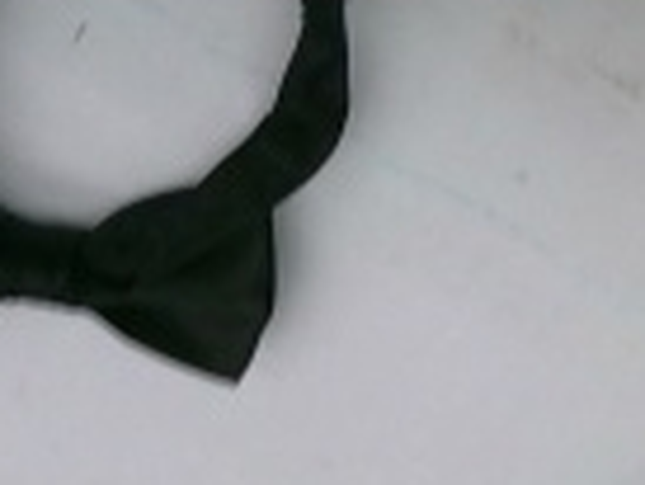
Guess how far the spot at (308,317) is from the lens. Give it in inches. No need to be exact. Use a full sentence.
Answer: The distance from the camera to the spot at (308,317) is 9 in.
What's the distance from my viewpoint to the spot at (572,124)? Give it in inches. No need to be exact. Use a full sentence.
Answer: The spot at (572,124) appears at a camera distance of 8 in.
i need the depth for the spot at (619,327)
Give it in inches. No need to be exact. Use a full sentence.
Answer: The camera is separated from the spot at (619,327) by 9 in.
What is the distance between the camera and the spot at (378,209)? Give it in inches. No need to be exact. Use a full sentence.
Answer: The spot at (378,209) has a depth from the camera of 8 in.
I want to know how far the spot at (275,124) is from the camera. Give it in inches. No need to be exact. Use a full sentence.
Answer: From where the picture was taken, the spot at (275,124) is about 8 in away.
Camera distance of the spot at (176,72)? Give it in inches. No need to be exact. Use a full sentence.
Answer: By my estimate, the spot at (176,72) is 8 in from the camera.
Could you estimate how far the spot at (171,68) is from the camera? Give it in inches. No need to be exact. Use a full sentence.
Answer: The spot at (171,68) appears at a camera distance of 8 in.
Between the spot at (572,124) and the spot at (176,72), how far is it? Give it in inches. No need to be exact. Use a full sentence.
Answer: The spot at (176,72) and the spot at (572,124) sit about 3 in from each other.
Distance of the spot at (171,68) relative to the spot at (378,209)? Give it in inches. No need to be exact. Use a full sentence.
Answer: Measured in 3D, the distance from the spot at (378,209) to the spot at (171,68) is 2 in.
